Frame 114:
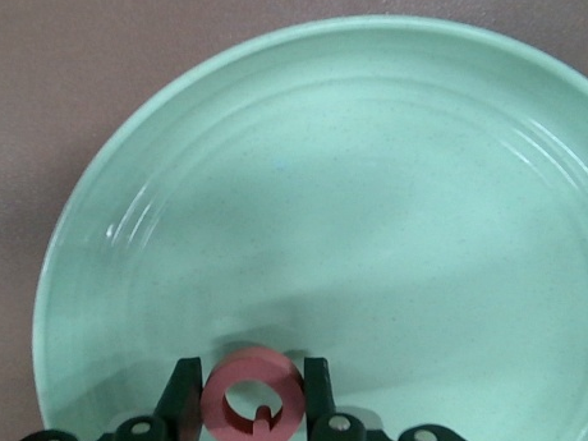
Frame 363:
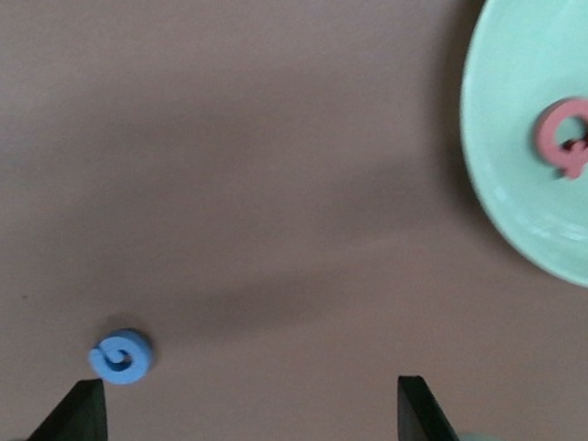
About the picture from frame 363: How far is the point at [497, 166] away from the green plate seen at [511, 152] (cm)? around 1.1 centimetres
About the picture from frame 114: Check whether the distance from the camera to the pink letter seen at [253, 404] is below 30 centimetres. yes
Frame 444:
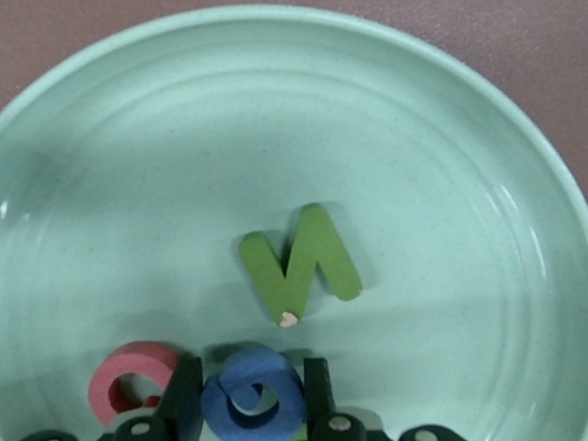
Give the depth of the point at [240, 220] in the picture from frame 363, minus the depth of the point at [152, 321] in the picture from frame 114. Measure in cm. 9.3 centimetres
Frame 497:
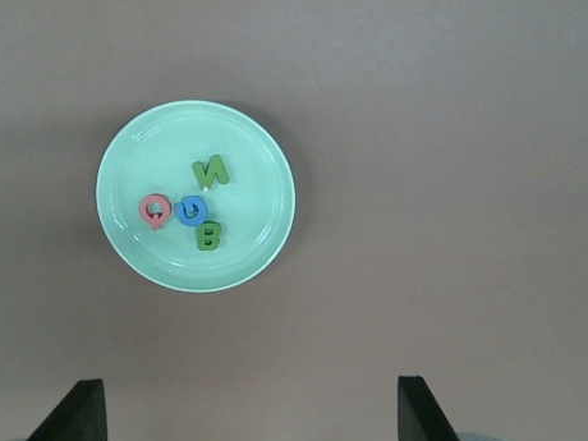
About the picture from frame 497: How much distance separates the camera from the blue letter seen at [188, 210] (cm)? around 50.9 centimetres
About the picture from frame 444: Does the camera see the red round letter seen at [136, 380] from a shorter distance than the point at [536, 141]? no
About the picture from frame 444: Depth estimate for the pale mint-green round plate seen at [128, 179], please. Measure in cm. around 14.9 centimetres
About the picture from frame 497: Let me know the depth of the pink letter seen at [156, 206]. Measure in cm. around 51.2 centimetres
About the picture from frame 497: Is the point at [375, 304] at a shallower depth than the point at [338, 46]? no
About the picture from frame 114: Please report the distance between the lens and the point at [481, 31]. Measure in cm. around 12.5 centimetres
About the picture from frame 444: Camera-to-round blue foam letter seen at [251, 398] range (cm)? around 15.1 centimetres
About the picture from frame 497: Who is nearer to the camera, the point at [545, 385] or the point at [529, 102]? the point at [529, 102]
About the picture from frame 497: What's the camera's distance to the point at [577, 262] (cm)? around 55.7 centimetres
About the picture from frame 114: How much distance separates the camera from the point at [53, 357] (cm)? around 14.4 centimetres
